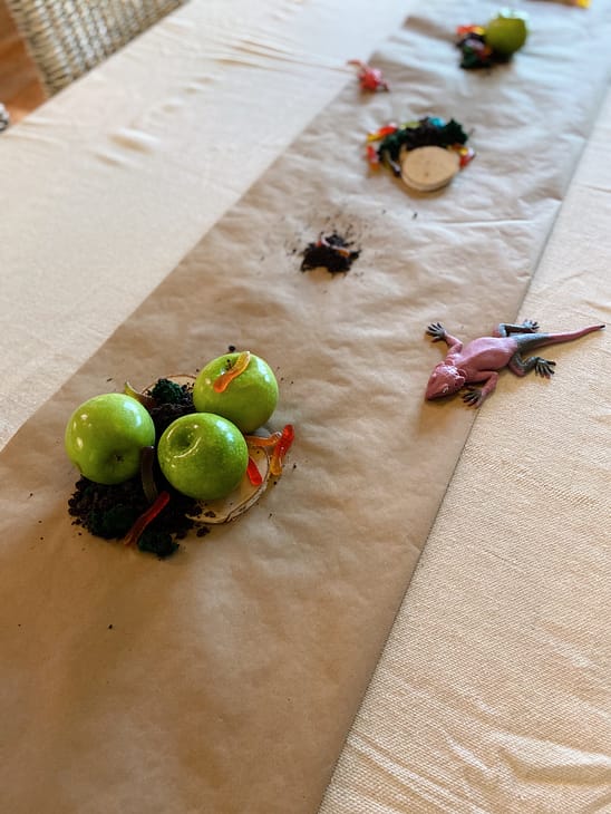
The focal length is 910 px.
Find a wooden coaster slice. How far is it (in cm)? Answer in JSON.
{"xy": [429, 167], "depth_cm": 120.6}
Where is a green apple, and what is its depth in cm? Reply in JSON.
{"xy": [108, 437], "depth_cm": 86.3}
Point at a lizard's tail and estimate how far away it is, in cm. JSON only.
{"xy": [553, 337], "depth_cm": 100.1}
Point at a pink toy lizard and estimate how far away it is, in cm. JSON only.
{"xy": [491, 358], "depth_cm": 97.2}
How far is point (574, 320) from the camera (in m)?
1.029
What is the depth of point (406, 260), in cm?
111.2
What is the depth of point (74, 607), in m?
0.841
